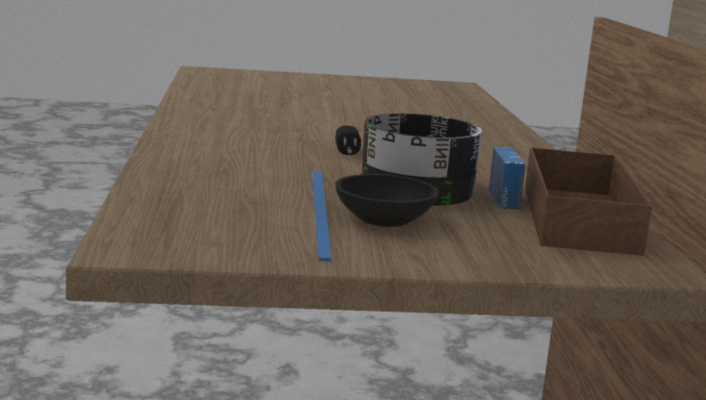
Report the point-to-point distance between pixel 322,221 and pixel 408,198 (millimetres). 103
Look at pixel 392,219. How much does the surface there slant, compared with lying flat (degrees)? 43
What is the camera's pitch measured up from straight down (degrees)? 74
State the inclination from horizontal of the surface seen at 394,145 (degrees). 90
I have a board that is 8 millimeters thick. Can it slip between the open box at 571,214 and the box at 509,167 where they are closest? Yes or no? yes
